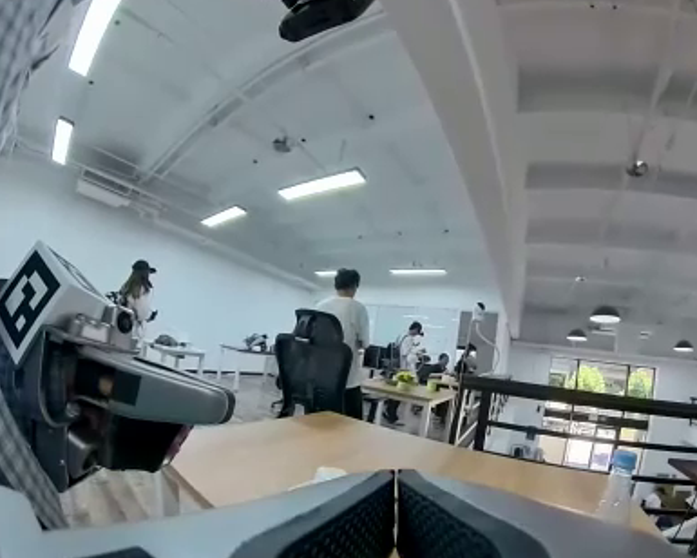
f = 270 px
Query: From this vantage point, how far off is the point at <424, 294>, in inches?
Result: 223.4 inches
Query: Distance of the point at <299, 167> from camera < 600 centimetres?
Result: Yes
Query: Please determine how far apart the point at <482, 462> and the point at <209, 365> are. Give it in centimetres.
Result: 569.1 centimetres
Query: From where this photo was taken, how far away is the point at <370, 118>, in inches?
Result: 117.7 inches
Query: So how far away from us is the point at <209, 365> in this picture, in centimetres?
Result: 521.1 centimetres
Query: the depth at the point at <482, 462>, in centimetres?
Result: 65.4 centimetres
